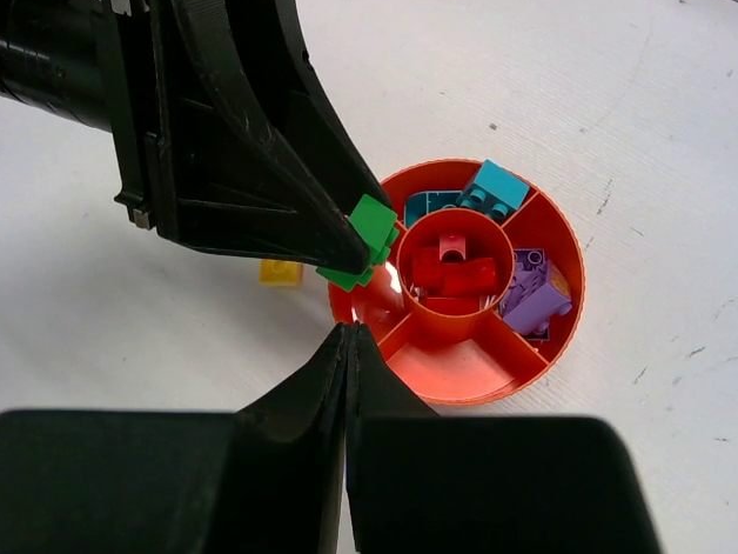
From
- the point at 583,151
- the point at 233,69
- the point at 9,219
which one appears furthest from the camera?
the point at 9,219

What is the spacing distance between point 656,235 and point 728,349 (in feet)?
0.314

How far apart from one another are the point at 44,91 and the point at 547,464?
0.710 feet

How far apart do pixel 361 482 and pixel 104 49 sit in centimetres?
17.0

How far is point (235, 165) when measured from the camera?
17.5 cm

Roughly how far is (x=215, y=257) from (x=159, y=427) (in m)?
0.383

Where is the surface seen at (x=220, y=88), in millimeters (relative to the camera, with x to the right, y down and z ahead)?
(-47, -60, 147)

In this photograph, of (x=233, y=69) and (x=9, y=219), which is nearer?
(x=233, y=69)

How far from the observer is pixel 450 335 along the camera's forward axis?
0.299 m

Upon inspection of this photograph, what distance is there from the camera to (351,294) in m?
0.288

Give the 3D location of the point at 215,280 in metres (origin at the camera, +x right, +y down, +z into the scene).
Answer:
(-0.130, 0.003, 0.390)

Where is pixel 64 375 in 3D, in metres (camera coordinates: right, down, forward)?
(-0.257, 0.083, 0.384)

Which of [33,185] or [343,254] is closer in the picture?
[343,254]

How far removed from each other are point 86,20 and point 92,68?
0.052ft

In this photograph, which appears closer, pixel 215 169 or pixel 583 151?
pixel 215 169

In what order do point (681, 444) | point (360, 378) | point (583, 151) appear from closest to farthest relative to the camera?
point (360, 378), point (681, 444), point (583, 151)

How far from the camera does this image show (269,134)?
0.166 metres

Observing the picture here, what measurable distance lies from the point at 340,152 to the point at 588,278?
238mm

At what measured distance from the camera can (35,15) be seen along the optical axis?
16.4 cm

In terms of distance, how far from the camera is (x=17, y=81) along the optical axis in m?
0.177

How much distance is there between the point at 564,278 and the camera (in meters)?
0.274

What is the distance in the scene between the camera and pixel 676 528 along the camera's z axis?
298 mm

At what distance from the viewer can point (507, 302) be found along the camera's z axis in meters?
0.276
